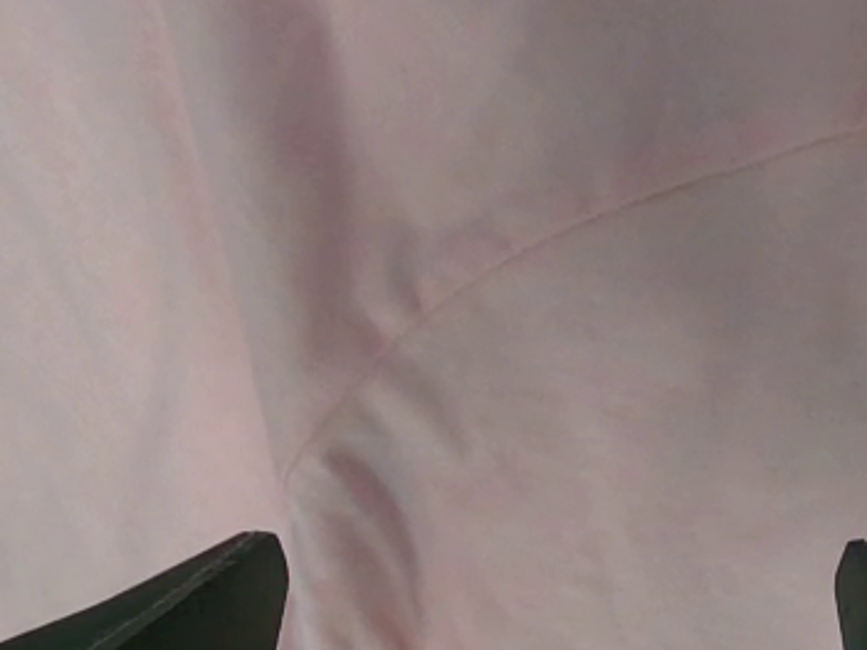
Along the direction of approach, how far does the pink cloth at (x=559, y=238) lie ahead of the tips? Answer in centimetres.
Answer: approximately 6.2 centimetres
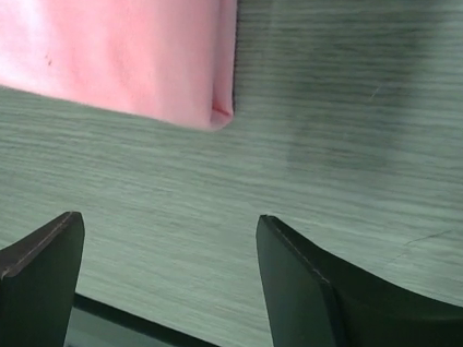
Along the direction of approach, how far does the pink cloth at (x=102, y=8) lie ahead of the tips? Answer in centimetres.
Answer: approximately 4.9 centimetres
